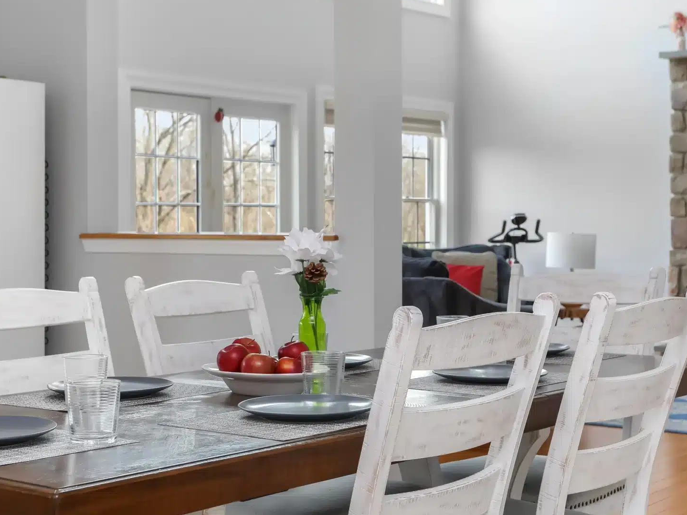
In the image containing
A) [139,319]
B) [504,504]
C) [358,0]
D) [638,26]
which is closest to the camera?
[504,504]

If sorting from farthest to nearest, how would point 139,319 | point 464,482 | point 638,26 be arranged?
point 638,26 > point 139,319 > point 464,482

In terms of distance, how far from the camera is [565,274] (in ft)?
10.8

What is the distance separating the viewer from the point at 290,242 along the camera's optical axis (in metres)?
2.47

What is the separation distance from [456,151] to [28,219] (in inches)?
230

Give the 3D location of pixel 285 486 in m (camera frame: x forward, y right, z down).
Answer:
(1.75, -0.08, 0.33)

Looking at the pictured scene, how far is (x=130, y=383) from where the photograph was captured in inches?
90.9

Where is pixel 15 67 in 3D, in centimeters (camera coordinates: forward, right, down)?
(528, -143, -83)

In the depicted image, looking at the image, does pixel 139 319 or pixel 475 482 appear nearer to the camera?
pixel 475 482

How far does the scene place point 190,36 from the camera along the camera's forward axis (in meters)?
7.54

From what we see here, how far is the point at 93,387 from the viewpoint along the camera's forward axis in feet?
5.88

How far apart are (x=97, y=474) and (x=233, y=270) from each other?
3.24 m

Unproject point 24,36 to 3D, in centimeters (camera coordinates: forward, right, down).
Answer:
(524, -138, -96)

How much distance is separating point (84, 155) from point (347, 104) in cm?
115

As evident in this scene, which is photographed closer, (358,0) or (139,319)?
(139,319)

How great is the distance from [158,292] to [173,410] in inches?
29.5

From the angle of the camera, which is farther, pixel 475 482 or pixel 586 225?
pixel 586 225

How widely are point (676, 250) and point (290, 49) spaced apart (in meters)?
3.23

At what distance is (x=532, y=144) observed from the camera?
32.4 feet

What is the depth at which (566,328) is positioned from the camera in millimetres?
3320

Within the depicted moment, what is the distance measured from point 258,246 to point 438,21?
5690mm

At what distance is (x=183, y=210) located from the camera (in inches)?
303

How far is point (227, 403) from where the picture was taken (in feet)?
7.24
